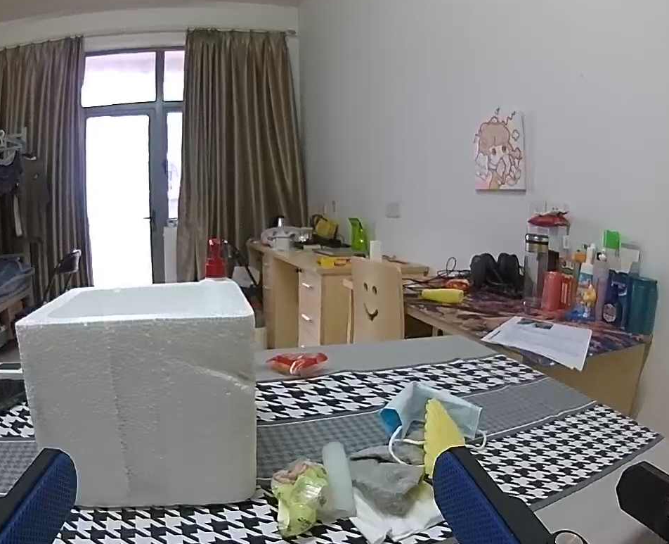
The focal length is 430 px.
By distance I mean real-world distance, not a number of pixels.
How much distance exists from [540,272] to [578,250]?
162mm

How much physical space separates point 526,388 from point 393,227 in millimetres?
1877

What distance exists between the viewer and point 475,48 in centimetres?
160.9

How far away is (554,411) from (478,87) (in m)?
1.51

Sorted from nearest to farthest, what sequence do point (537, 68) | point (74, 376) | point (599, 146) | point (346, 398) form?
1. point (74, 376)
2. point (346, 398)
3. point (599, 146)
4. point (537, 68)

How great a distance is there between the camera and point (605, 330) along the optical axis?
37.82 inches

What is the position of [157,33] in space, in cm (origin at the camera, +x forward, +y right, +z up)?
(342.0, -154.1, 232.8)

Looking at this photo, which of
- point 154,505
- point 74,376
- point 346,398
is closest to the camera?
point 74,376

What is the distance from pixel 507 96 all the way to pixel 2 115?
3.94 meters

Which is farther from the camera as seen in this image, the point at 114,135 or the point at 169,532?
the point at 114,135

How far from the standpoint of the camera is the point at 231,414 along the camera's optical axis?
0.978ft

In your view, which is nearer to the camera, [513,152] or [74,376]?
[74,376]

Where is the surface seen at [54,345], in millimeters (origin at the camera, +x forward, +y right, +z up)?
(252, -193, -48)

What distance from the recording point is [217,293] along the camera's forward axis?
0.41 meters

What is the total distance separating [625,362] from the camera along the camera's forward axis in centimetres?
94.0

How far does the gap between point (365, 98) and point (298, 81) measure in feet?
4.94

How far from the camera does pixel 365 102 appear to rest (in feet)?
8.77

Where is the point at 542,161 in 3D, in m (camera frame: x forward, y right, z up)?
(1.366, 0.741, 0.397)

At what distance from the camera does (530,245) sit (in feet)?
3.99

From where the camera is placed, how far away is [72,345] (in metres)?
0.26

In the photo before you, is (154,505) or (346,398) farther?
(346,398)

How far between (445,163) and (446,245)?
0.38m

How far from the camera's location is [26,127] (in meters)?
2.99
